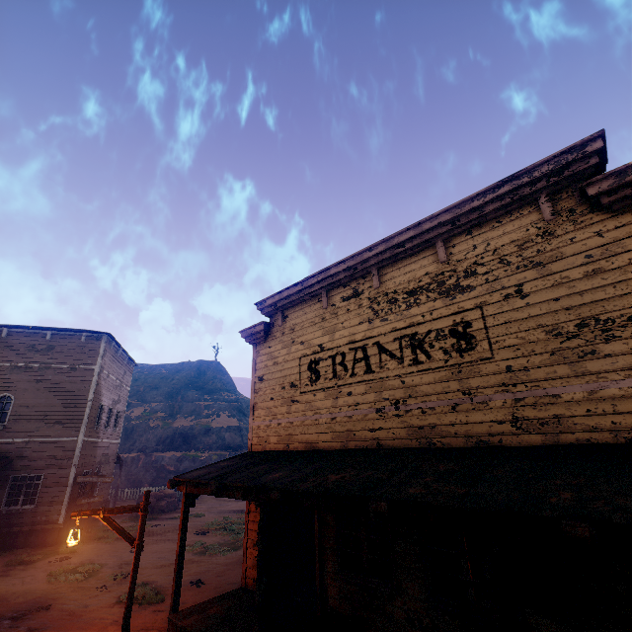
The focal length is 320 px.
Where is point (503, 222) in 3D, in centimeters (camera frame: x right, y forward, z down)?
(364, 614, -181)

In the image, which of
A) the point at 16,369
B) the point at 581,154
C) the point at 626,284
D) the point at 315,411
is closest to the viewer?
the point at 626,284

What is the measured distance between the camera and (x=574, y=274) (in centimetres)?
515

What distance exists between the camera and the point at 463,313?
6.22 meters

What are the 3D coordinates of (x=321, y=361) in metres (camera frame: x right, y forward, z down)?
(0.15, 8.49, 1.23)

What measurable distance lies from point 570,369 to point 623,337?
0.80 meters

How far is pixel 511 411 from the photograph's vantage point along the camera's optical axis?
5.25 meters

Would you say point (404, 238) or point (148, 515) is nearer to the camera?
point (404, 238)

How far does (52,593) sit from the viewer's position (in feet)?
34.8

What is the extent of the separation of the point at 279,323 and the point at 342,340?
2628 millimetres

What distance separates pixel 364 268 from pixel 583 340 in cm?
459

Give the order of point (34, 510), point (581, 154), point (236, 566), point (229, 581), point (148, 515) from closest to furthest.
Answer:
point (581, 154) < point (229, 581) < point (236, 566) < point (34, 510) < point (148, 515)

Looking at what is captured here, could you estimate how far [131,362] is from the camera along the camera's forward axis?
2578 centimetres

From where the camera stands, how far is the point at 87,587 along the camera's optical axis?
1106cm

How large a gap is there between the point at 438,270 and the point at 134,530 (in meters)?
21.7

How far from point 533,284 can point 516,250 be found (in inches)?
29.5

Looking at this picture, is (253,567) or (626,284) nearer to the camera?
(626,284)

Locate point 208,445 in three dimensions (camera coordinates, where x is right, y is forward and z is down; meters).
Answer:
(-13.03, 38.44, 15.80)

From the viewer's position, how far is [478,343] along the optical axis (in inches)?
232

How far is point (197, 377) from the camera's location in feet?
203

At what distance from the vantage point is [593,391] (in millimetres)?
4613

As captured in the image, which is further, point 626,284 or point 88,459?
point 88,459

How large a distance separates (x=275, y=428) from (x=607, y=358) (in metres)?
7.47
